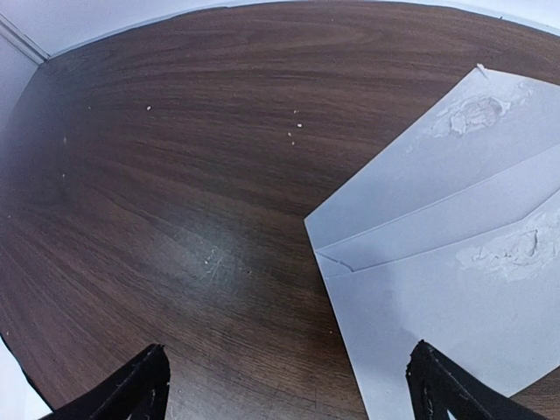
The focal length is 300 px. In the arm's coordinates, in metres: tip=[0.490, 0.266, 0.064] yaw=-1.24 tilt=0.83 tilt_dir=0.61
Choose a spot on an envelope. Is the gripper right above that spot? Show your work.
Envelope: pixel (436, 244)
Spot straight below the gripper: (317, 352)
Error right in the picture ≈ 0.063 m
Error up in the picture ≈ 0.049 m
Picture right, in the arm's axes = (cos(yaw), sin(yaw)) = (cos(-1.24), sin(-1.24)) = (0.325, -0.946)
Picture up, in the arm's axes = (-sin(yaw), cos(yaw)) = (0.946, 0.325)
Move = error right · picture right + error up · picture up = 0.063 · (0.325, -0.946) + 0.049 · (0.946, 0.325) = (0.067, -0.044) m
New position = tip + move = (0.490, 0.266) + (0.067, -0.044) = (0.557, 0.222) m
Length of the move = √(0.067² + (-0.044)²) = 0.080 m
Lined up (within 0.02 m)? 0.080 ≥ 0.02, so no
